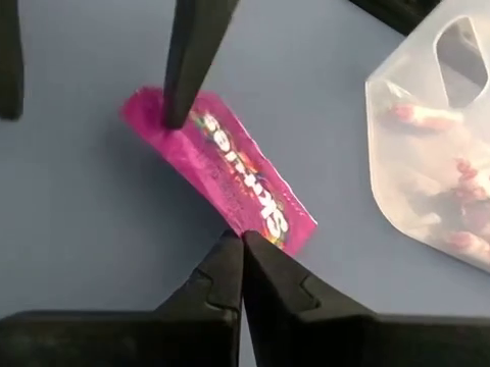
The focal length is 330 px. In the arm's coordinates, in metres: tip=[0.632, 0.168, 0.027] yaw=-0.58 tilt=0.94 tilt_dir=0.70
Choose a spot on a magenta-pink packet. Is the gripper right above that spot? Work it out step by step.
Magenta-pink packet: at (209, 149)
Going straight down, the gripper lands at: (225, 256)
Offset right in the image ≈ -0.016 m
Offset up in the image ≈ 0.029 m
Image right, in the arm's axes = (cos(yaw), sin(yaw)) = (cos(-0.58), sin(-0.58)) = (0.836, -0.548)
Image up, in the arm's axes = (-sin(yaw), cos(yaw)) = (0.548, 0.836)
Move = offset right * image right + offset up * image up = -0.016 * (0.836, -0.548) + 0.029 * (0.548, 0.836) = (0.003, 0.033) m
Goal = tip + move = (0.632, 0.168) + (0.003, 0.033) = (0.635, 0.201) m
Length of the move = sqrt(0.003^2 + 0.033^2) = 0.033 m
Lined up (within 0.02 m)? 0.033 >= 0.02, so no
